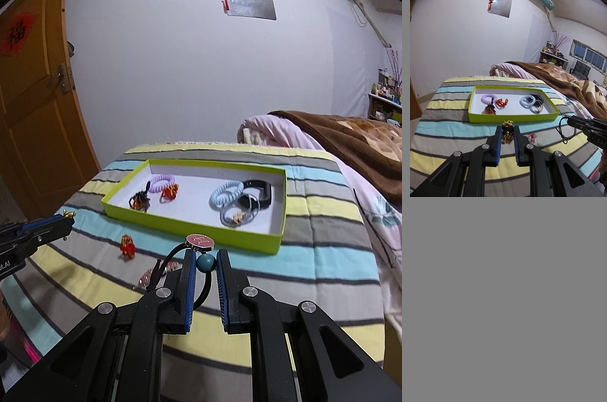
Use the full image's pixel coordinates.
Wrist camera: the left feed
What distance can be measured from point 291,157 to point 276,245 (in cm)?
26.9

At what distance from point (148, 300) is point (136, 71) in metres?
1.405

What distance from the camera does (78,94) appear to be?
3.386 feet

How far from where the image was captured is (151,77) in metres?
1.077

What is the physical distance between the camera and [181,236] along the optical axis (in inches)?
9.90

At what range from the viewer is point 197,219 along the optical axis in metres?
0.272

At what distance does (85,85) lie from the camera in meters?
1.004

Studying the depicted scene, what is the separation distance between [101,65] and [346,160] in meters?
1.491

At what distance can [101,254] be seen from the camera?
9.47 inches

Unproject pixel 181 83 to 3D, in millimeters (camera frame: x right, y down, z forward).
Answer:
(-138, -815, 1137)

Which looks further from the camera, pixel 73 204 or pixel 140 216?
pixel 73 204

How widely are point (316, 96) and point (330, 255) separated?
1707 mm

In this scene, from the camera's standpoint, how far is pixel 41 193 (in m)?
1.098

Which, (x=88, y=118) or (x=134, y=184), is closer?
(x=134, y=184)

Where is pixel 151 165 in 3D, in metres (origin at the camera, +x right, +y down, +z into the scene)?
(-0.107, -0.077, 0.397)

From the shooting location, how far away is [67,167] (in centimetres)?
100.1

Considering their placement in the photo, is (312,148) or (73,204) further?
(312,148)
